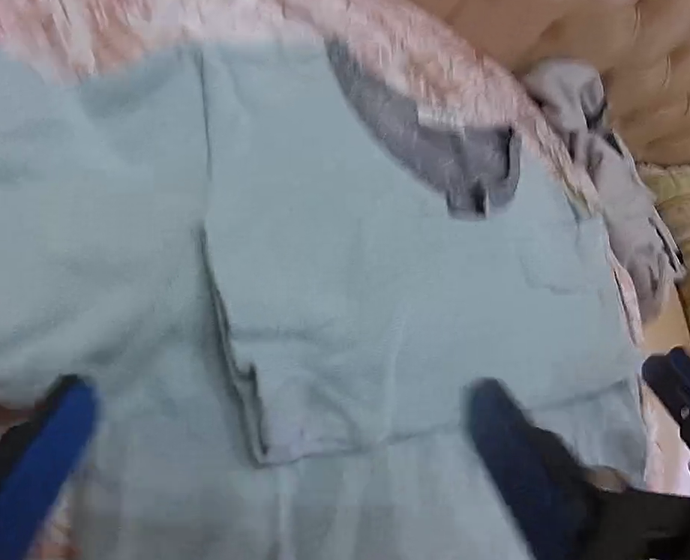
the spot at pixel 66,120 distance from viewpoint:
5.3 inches.
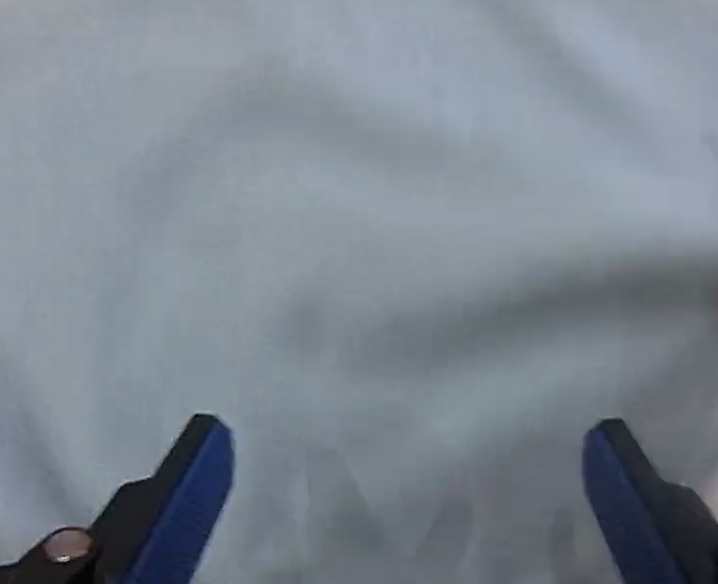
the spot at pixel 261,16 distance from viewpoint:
9.3 inches.
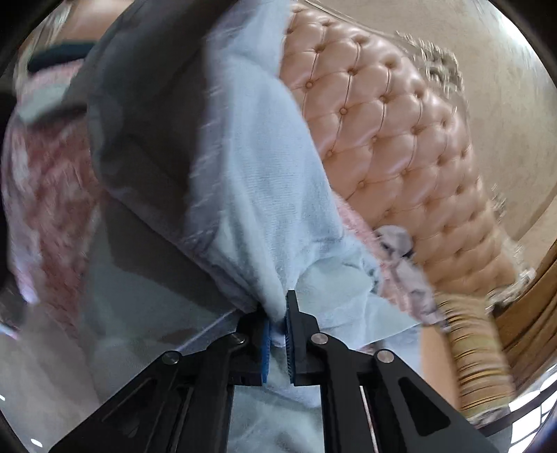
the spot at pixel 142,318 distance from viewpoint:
4.2 inches.
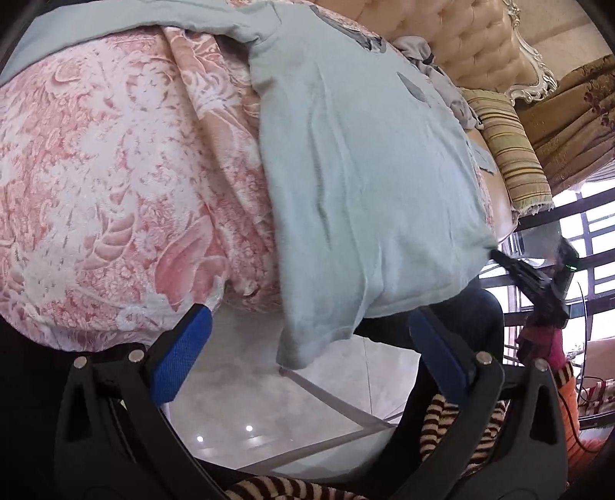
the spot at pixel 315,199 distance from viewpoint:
6.1 inches.
